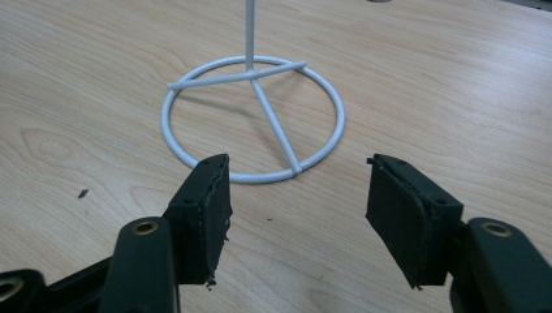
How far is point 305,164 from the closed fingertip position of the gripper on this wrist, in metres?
0.068

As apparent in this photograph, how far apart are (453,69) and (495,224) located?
0.821 feet

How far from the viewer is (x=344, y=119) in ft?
0.684

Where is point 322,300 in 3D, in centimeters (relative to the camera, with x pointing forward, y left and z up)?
(13.4, -2.2, -6.9)

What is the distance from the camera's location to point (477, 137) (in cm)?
20.9

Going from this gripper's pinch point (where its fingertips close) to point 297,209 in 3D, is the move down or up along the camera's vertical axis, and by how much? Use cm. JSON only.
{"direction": "down", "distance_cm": 2.4}

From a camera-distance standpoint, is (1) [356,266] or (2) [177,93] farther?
(2) [177,93]

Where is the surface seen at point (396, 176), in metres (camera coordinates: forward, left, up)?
(0.087, -0.037, -0.006)

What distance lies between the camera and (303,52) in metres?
0.272

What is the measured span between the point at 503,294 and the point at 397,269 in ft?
0.344

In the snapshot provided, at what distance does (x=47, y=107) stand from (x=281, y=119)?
175mm

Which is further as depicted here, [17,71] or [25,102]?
[17,71]

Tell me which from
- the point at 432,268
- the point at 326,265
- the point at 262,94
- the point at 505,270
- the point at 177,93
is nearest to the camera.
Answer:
the point at 505,270

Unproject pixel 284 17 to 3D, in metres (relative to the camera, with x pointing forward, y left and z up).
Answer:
(0.317, -0.010, 0.156)

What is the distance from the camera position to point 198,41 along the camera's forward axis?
277 mm

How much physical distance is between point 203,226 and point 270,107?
0.131m

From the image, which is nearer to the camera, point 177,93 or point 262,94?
point 262,94

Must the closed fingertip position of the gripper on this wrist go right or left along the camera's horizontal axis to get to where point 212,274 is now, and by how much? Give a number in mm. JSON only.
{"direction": "left", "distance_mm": 26}

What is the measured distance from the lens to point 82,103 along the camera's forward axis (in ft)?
0.700

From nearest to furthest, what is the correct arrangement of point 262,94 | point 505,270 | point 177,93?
point 505,270
point 262,94
point 177,93

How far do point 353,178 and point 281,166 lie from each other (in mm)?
46

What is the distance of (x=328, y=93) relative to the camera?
0.231 meters

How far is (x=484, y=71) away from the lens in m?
0.267

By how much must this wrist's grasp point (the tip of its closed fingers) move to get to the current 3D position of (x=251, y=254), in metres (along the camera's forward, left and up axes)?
(0.034, 0.021, -0.045)

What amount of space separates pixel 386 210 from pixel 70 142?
200mm

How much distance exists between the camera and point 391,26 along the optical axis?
0.315 meters

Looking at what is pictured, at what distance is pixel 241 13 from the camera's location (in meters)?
0.318
